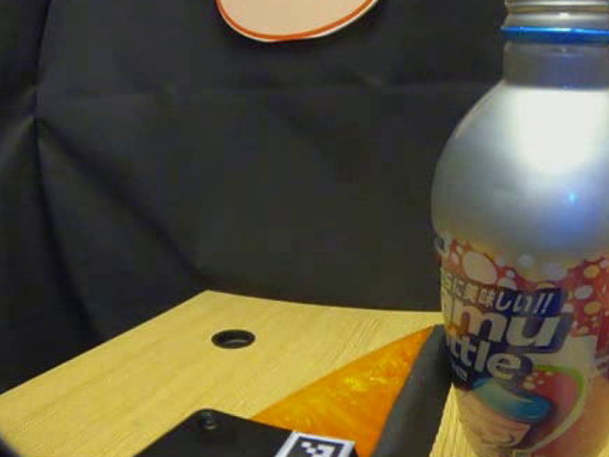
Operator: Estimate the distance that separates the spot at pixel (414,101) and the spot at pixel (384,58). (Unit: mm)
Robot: That's roughly 61 millimeters.
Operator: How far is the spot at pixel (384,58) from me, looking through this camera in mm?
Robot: It's 428 millimeters away.
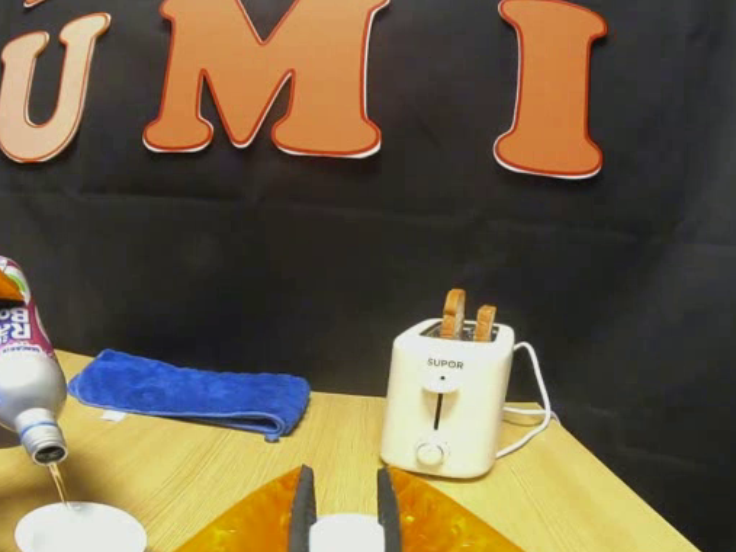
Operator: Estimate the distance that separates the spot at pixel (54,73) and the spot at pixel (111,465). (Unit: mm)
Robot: That's roughly 752 millimeters.
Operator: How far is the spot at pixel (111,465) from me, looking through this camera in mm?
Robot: It's 406 millimeters away.
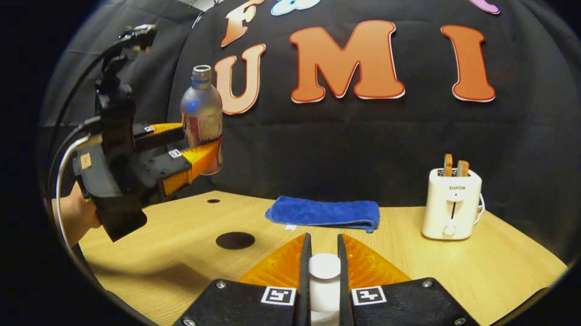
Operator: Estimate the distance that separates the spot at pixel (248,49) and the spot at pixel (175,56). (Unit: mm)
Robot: That's roughly 686 millimeters.
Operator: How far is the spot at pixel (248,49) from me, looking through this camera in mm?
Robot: It's 691 millimeters away.
